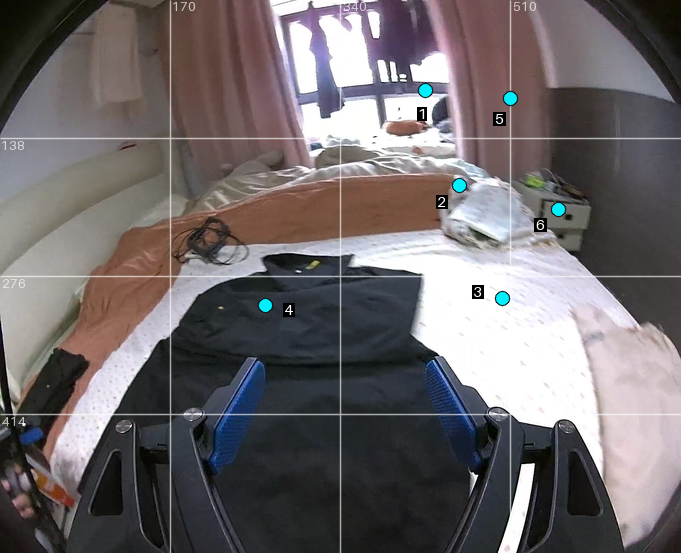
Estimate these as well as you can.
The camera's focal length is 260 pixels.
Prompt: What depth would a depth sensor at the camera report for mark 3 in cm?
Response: Close to 45.8 centimeters.

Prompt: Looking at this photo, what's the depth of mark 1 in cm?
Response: It's 164.4 centimeters away.

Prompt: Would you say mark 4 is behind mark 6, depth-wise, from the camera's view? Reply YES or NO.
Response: NO

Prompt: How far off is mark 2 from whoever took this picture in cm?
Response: Roughly 76.4 centimeters.

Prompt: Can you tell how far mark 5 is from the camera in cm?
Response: I'd say 96.7 centimeters.

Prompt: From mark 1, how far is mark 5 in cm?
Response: It comes to 93.5 centimeters.

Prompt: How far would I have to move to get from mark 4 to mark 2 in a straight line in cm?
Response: They're about 70.0 centimeters apart.

